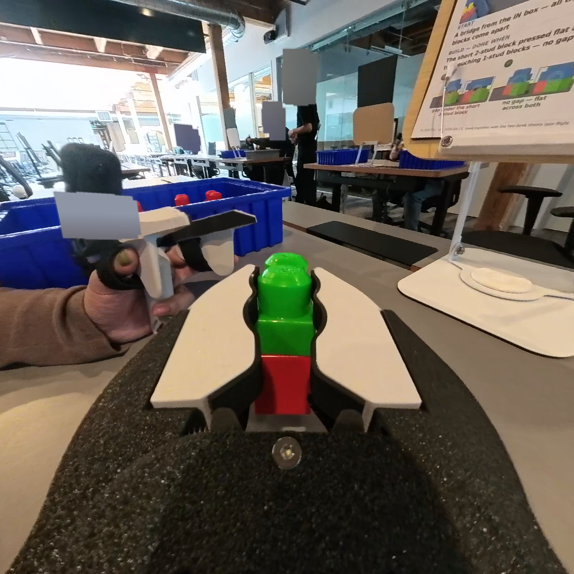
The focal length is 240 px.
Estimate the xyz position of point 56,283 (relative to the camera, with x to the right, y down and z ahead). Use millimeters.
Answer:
(-273, -4, 285)

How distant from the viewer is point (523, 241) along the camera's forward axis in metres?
1.204

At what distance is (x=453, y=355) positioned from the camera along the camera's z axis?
0.219 meters

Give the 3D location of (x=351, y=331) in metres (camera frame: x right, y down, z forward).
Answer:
(0.022, 0.016, 0.083)

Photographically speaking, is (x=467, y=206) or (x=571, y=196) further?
(x=571, y=196)

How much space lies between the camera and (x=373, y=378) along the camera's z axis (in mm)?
67

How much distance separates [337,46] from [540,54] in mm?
5293

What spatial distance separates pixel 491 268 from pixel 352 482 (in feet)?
1.305

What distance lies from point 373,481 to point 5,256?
37.3 cm

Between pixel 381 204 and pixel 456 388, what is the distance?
7.234 ft

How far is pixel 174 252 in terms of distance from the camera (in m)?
0.248

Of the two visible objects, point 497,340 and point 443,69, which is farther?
point 443,69

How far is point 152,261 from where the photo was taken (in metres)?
0.164

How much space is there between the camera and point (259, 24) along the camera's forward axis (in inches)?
183.46

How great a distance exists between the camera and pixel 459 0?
27.4 centimetres

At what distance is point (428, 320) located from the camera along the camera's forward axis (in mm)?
262

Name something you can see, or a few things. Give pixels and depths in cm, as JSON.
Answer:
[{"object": "green block", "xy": [284, 326], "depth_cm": 10.8}, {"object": "red block", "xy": [283, 385], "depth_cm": 11.7}, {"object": "blue bin", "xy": [266, 221], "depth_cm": 43.7}, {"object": "grey table", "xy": [508, 395], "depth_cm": 18.4}]

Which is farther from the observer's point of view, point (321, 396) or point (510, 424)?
point (510, 424)
